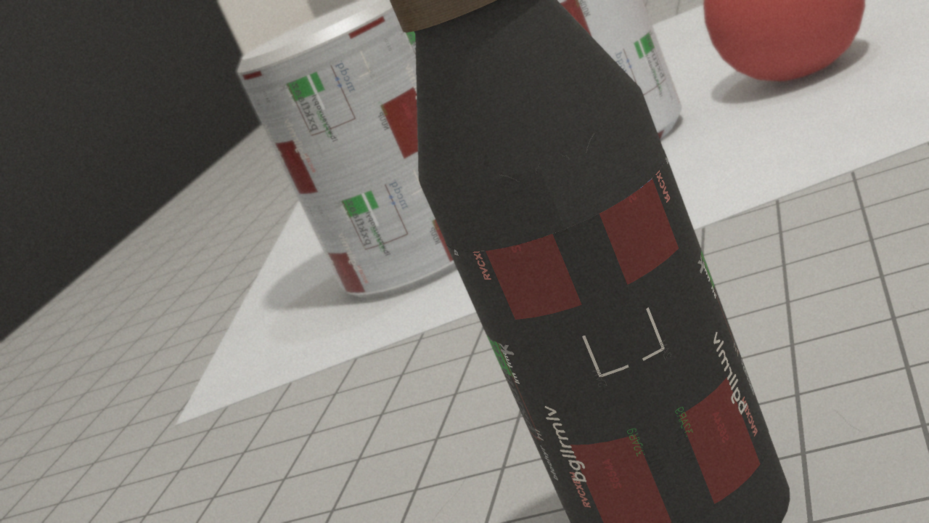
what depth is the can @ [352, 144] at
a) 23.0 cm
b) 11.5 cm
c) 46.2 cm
c) 46.2 cm
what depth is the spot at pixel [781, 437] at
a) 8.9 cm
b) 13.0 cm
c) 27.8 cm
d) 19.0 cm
c) 27.8 cm
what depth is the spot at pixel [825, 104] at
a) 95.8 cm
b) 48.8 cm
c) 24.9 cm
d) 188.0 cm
b) 48.8 cm
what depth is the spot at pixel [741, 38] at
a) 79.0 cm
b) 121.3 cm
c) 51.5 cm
c) 51.5 cm
